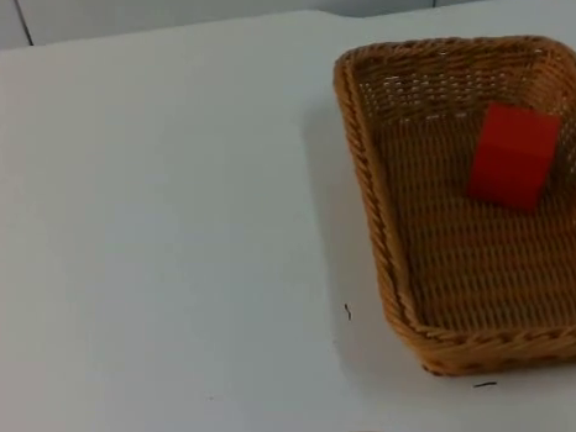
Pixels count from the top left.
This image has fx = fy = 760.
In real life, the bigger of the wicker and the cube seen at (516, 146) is the wicker.
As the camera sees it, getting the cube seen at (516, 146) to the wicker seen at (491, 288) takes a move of 2 cm left, 9 cm down and 1 cm back.
